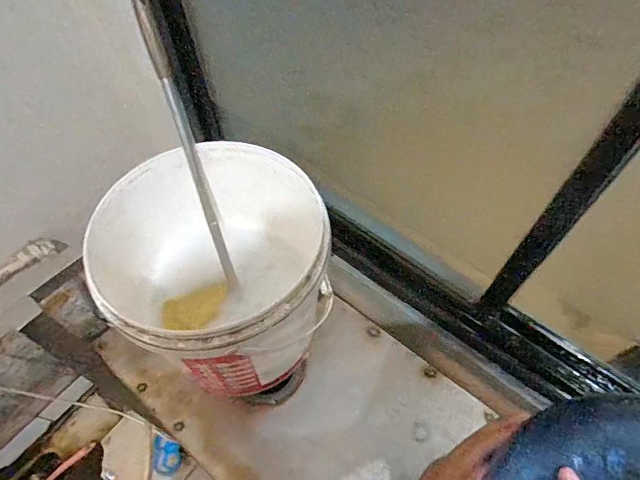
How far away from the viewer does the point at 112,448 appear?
1254 mm

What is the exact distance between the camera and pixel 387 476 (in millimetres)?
643

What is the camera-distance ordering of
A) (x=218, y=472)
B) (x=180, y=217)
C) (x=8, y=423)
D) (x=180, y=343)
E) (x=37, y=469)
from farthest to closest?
(x=37, y=469)
(x=8, y=423)
(x=180, y=217)
(x=218, y=472)
(x=180, y=343)

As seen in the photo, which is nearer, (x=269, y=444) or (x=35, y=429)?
(x=269, y=444)

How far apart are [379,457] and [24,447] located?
1.152 meters

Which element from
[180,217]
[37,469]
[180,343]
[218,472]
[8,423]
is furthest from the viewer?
[37,469]

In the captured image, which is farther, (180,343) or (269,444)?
(269,444)

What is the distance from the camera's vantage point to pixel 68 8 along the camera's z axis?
0.702 metres

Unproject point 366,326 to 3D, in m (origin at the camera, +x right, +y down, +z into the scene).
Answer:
(0.087, 0.159, 0.779)

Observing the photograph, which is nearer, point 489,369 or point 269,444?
point 269,444

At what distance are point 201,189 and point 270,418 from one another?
0.385 m

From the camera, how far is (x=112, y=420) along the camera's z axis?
4.466ft

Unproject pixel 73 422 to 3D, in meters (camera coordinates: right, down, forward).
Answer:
(-0.766, 0.567, 1.310)

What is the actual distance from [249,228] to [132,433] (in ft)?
3.035

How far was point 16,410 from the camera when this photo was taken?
115.1 centimetres

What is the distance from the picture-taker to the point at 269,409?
69.7cm

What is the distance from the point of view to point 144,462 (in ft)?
3.981

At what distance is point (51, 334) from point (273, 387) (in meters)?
0.741

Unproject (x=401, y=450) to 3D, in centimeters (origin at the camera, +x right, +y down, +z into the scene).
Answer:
(12.9, 33.2, 66.5)

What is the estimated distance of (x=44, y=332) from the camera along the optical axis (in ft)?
3.556

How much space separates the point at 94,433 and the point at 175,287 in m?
0.893

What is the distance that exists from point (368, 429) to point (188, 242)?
1.443 ft

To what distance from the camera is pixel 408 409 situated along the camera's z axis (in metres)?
0.699
